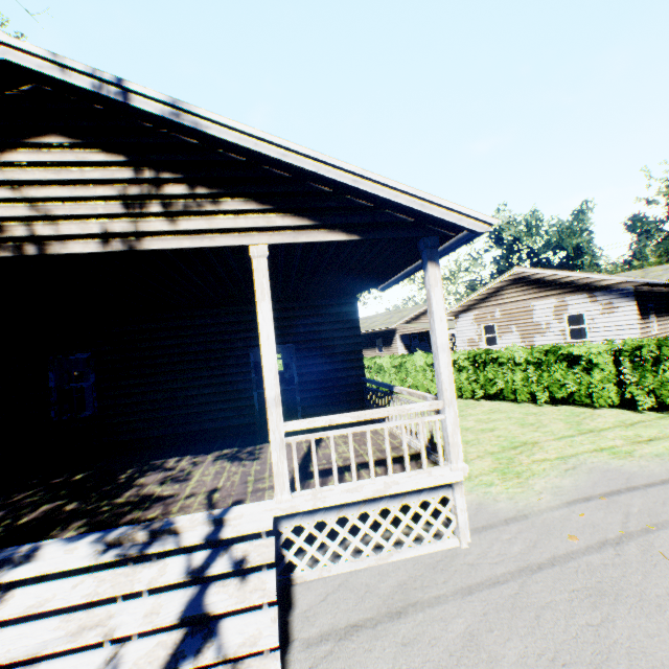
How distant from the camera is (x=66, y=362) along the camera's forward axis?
40.0 ft

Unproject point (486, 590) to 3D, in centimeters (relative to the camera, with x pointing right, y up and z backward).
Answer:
(179, -300, -393)

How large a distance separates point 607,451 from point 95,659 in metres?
9.66

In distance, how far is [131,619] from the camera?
3271mm

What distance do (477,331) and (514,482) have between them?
18.0m

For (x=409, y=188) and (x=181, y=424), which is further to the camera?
(x=181, y=424)

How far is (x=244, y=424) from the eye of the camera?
9.12 metres

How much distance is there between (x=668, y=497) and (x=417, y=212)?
20.4ft

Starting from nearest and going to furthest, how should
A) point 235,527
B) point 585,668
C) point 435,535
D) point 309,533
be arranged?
point 585,668 → point 235,527 → point 435,535 → point 309,533

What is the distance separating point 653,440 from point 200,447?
10.8 metres

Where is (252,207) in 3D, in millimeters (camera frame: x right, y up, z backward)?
(-1112, 1720, -4531)

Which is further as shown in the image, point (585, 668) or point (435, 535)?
point (435, 535)

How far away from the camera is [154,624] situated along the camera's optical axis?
3178mm

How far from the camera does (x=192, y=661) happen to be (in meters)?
2.97

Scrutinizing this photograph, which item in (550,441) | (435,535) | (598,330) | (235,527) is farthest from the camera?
(598,330)

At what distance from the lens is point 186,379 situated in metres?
8.94

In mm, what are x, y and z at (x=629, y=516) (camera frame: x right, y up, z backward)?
(4469, -2761, -5062)

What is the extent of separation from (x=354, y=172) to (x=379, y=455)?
4.64 m

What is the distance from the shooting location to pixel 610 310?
1711 centimetres

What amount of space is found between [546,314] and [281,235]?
19.9 m

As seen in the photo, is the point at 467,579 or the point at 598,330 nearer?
the point at 467,579

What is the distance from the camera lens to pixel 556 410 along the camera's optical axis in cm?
1183

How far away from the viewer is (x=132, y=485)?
5855mm
